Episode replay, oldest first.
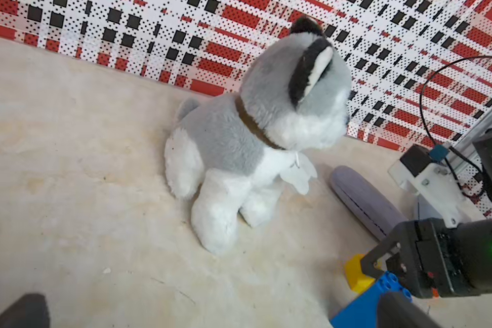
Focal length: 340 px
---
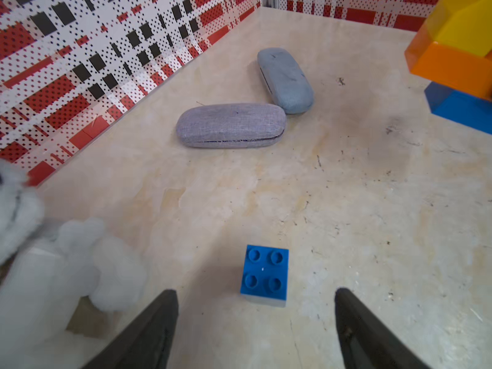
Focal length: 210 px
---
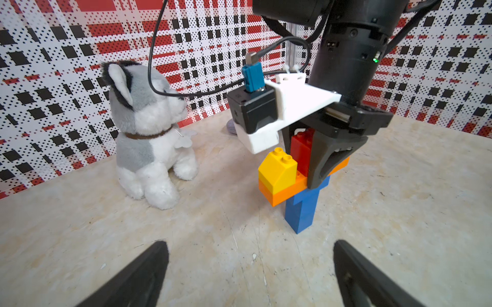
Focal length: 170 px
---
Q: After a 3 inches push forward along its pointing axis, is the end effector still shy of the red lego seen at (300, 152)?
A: yes
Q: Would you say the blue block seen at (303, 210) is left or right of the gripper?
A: right
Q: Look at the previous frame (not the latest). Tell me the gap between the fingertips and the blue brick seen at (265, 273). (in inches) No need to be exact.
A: 2
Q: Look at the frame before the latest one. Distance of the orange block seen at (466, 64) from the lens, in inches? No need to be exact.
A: 5
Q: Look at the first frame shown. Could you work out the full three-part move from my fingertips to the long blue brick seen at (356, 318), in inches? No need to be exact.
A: right by 6, down by 9, forward by 6
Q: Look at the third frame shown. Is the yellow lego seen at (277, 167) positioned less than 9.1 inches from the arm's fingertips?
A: yes
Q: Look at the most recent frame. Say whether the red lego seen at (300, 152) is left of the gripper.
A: no
